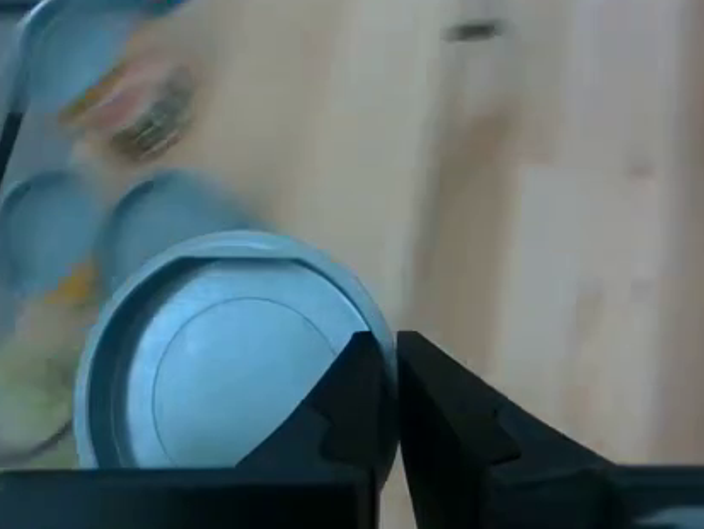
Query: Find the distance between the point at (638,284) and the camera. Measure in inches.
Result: 13.2 in or so.
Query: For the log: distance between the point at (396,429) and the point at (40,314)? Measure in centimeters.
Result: ~23.3 cm
